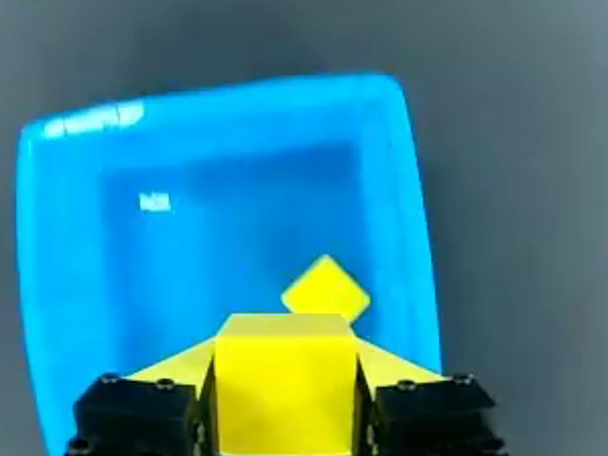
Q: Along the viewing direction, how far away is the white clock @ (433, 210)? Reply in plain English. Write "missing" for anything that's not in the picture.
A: missing
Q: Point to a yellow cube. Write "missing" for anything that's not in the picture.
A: (283, 367)
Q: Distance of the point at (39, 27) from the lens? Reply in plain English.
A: The range from the camera to the point at (39, 27) is 22.9 centimetres.
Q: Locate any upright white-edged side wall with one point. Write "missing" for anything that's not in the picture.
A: missing
